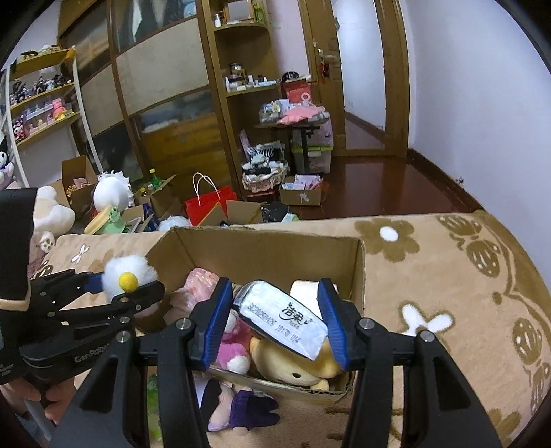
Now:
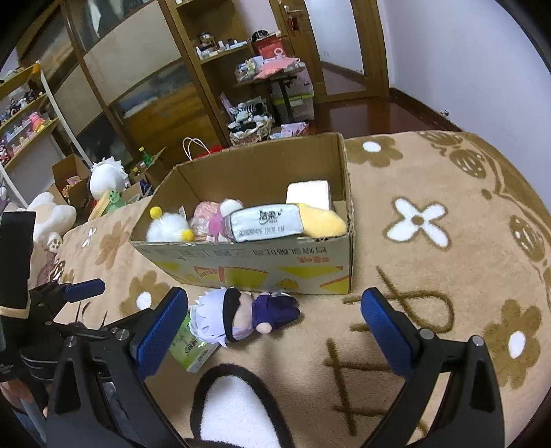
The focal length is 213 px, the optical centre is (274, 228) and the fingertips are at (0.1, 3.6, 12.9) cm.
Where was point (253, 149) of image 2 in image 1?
[260, 235]
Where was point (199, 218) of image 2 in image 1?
[190, 291]
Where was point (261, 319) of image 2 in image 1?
[238, 420]
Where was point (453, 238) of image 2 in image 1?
[453, 354]
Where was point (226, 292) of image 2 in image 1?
[207, 386]
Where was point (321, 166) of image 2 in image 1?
[334, 268]
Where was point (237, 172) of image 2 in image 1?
[239, 252]
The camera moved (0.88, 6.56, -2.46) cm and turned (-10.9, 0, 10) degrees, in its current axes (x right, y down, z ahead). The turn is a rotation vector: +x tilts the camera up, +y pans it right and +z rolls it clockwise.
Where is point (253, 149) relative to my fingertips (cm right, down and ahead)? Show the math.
Same point in image 1: (260, 235)
Lens distortion: too large to triangulate
Depth ≈ 25.1 cm
Right of the camera ≈ -2.7 cm
Down from the camera ≈ -9.9 cm
From the fingertips = (right, down, depth) − fingertips = (-2.7, -9.9, 25.1) − (0.1, 3.6, 12.9) = (-2.8, -13.5, 12.2) cm
Between the fingers? no
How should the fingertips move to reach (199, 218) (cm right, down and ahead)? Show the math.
Same point in image 1: (190, 291)
Lens distortion: too large to triangulate
Depth ≈ 29.5 cm
Right of the camera ≈ -10.9 cm
Down from the camera ≈ -1.5 cm
From the fingertips = (right, down, depth) − fingertips = (-10.9, -1.5, 29.5) − (0.1, 3.6, 12.9) = (-11.0, -5.1, 16.6) cm
Between the fingers? no
